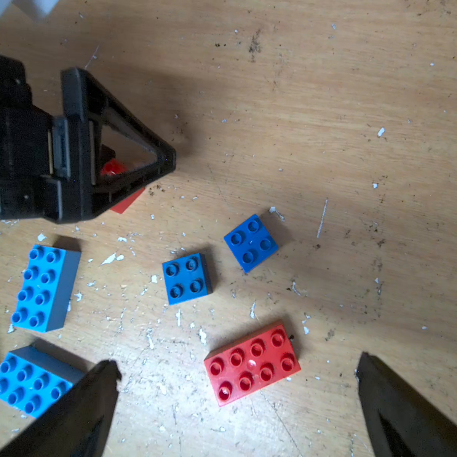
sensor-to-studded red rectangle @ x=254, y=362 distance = 0.179 m.
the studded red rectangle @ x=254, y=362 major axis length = 0.062 m.
